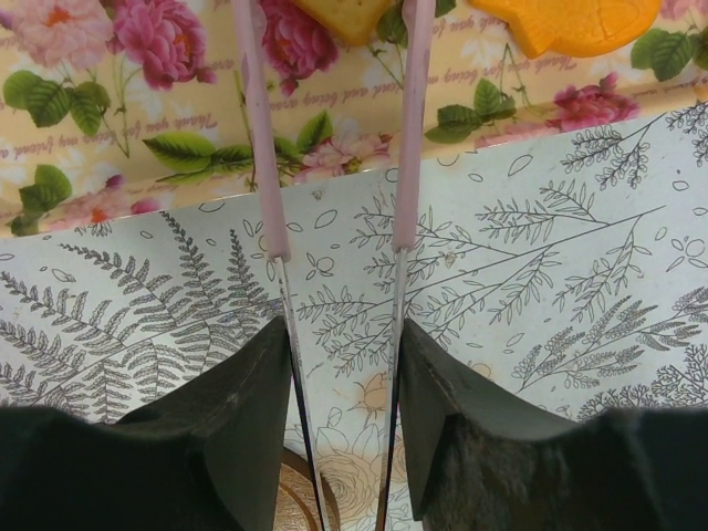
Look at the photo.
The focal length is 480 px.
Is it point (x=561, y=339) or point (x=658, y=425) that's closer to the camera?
point (x=658, y=425)
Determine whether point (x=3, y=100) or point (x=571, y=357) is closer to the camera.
point (x=3, y=100)
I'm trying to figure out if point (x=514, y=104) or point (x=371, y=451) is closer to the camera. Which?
point (x=514, y=104)
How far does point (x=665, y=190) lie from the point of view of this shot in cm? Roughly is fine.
20
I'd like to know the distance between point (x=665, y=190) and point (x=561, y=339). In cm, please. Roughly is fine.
7
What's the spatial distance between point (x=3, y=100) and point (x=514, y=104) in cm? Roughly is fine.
19
